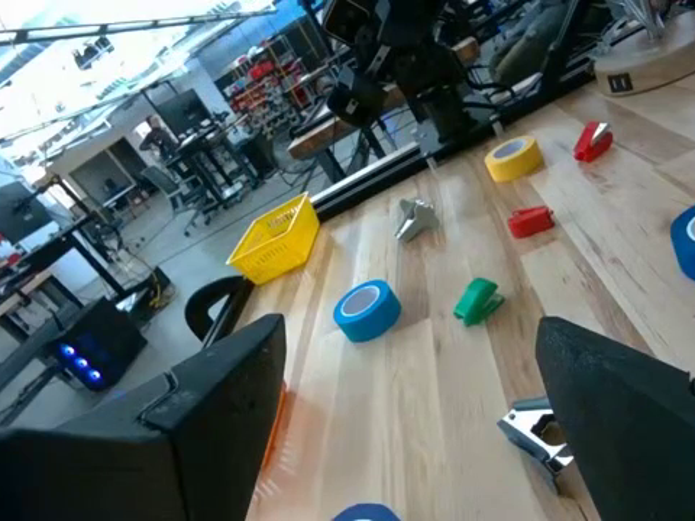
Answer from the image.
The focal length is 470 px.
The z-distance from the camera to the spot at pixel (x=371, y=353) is 39.4 cm.
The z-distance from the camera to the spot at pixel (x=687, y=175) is 35.7 cm.
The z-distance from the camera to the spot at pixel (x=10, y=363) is 296.1 cm.
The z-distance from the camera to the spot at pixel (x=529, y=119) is 63.7 cm.
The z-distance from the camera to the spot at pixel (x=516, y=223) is 40.6 cm.
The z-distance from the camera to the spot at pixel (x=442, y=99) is 67.1 cm.
